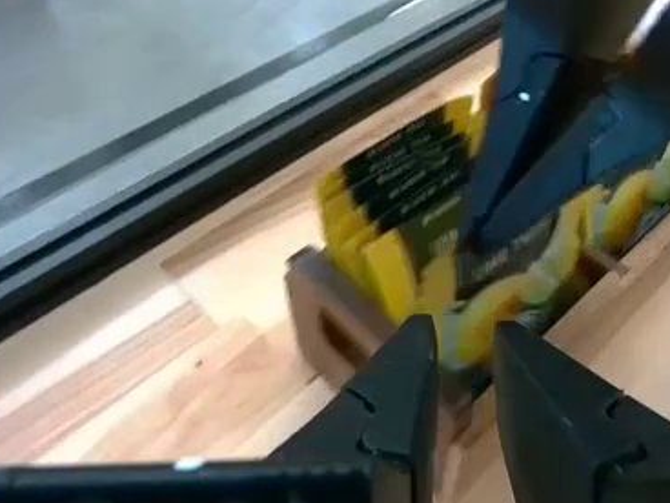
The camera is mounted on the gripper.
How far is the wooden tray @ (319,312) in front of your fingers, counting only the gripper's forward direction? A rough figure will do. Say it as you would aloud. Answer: six centimetres
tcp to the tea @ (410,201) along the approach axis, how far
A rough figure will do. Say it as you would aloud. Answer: seven centimetres
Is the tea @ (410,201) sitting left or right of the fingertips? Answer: left
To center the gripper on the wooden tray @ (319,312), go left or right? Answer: left
